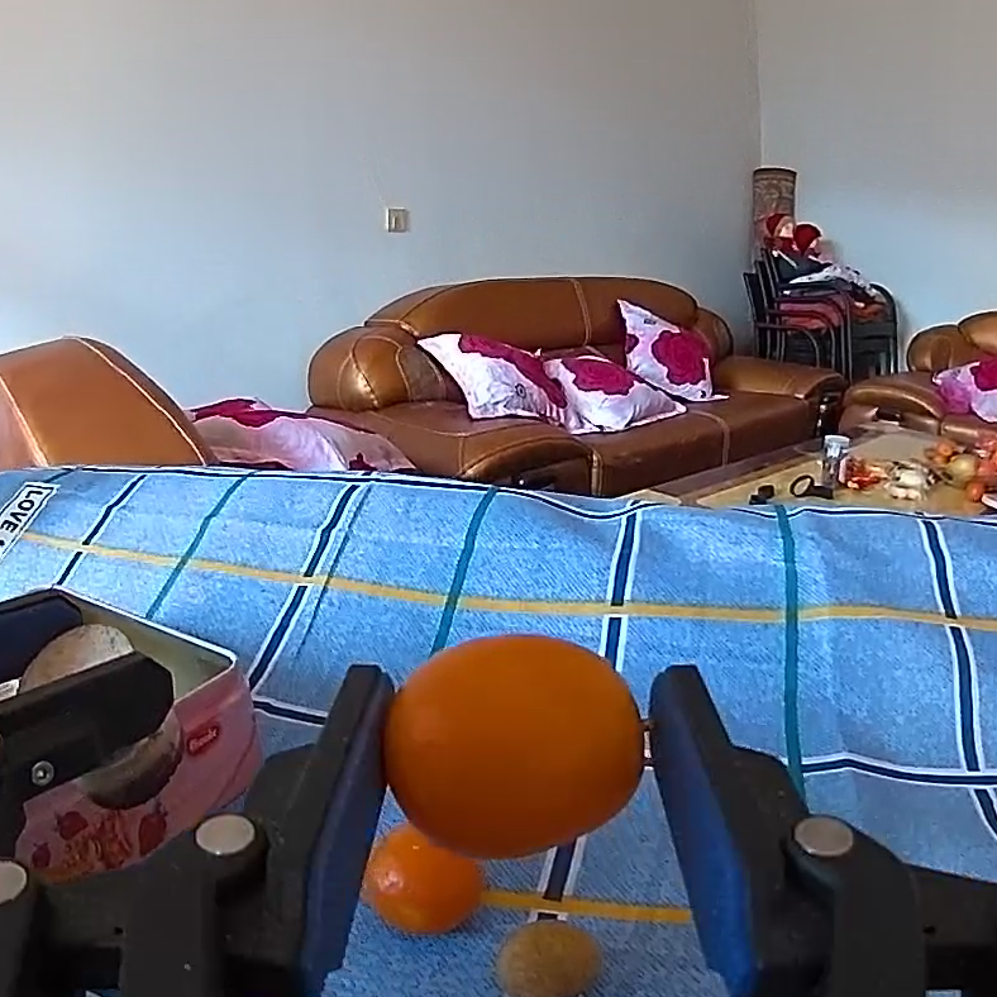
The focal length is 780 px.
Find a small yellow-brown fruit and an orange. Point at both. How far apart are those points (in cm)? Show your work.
Small yellow-brown fruit: pixel (545, 964), depth: about 17.1 cm
Orange: pixel (510, 748), depth: about 10.4 cm
Difference across the image: about 8.6 cm
Depth difference = 17.1 - 10.4 = 6.7 cm
Total distance = sqrt(difference across the image^2 + depth difference^2) = sqrt(8.6^2 + 6.7^2) = 10.9 cm
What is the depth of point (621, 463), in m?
2.320
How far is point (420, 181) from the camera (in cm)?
278.2
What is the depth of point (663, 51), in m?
3.507
